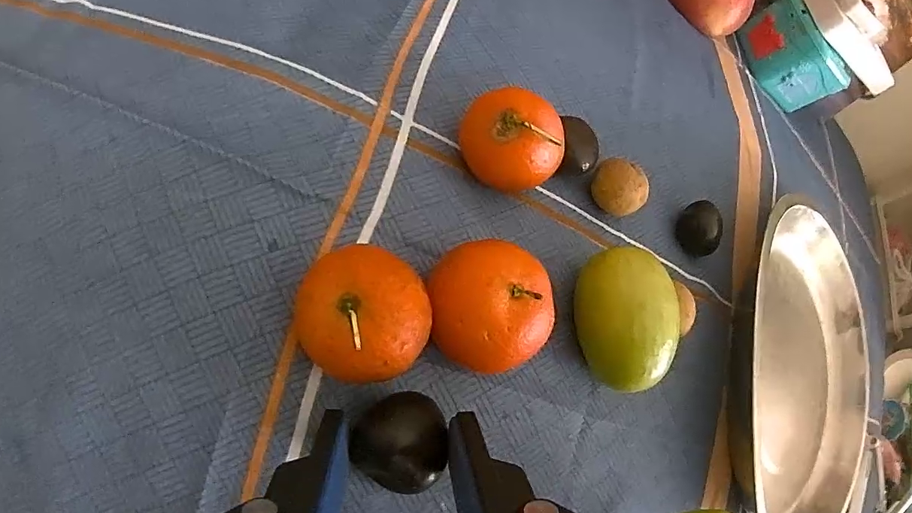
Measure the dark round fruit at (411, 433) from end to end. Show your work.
Actual size: about 2.7 cm
Endpoints: (372, 478), (436, 405)
Size in pixels = sqrt((436 - 372)^2 + (478 - 405)^2) = 97 px
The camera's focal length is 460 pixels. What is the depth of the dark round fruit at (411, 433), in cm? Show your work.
Depth = focal length * actual size / size in pixels = 460 * 2.7 / 97 = 12.8 cm
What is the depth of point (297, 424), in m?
0.129
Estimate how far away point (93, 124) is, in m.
0.123
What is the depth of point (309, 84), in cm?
14.8
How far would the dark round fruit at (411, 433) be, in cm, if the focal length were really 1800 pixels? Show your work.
Depth = focal length * actual size / size in pixels = 1800 * 2.7 / 97 = 50.1 cm
